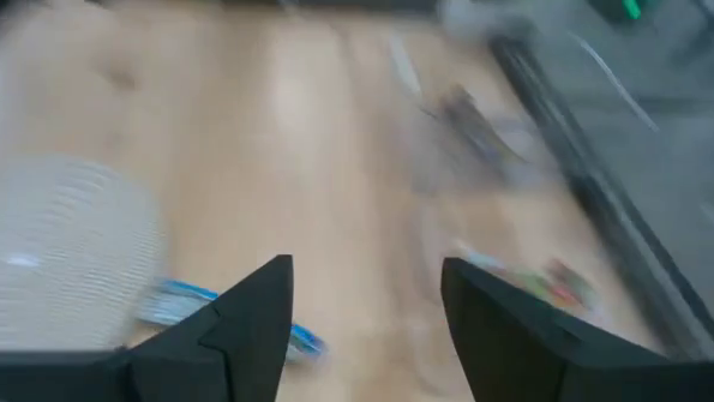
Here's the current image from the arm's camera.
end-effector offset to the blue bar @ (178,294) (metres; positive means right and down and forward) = (-0.121, +0.094, +0.144)
